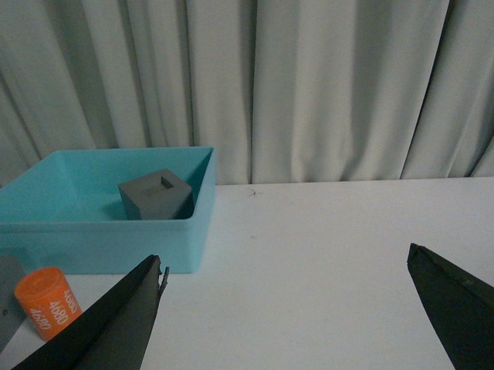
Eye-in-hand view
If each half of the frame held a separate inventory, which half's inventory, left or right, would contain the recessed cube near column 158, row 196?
left

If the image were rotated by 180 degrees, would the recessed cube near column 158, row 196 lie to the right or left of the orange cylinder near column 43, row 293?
left

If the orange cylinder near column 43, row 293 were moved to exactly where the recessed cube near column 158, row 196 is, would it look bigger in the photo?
no

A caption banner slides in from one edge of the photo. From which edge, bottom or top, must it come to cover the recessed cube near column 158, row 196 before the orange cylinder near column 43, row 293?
top

